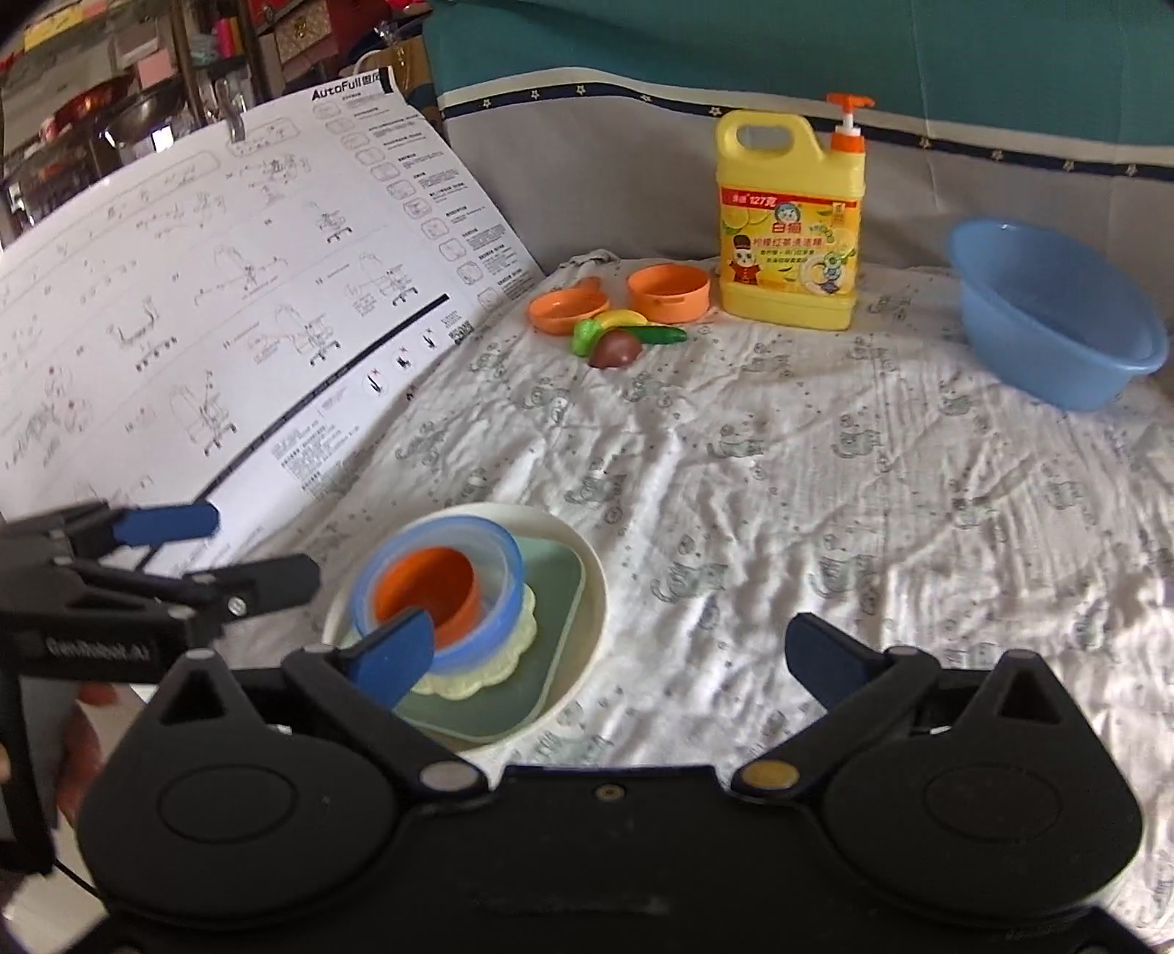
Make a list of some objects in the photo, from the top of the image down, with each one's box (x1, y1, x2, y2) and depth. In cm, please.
paper instruction sheet: [0, 70, 542, 571]; 44.8 cm
yellow detergent bottle: [717, 94, 873, 330]; 46.2 cm
orange bowl: [627, 263, 710, 324]; 61.4 cm
orange bowl: [528, 277, 610, 336]; 61.6 cm
green toy vegetable: [571, 318, 605, 357]; 53.0 cm
green toy vegetable: [626, 325, 688, 345]; 53.8 cm
brown toy vegetable: [588, 328, 643, 368]; 51.6 cm
cream scalloped plate: [323, 502, 608, 753]; 28.8 cm
blue plastic bowl: [350, 515, 525, 676]; 30.3 cm
green square plate: [395, 536, 584, 744]; 33.6 cm
orange bowl: [372, 547, 481, 649]; 31.0 cm

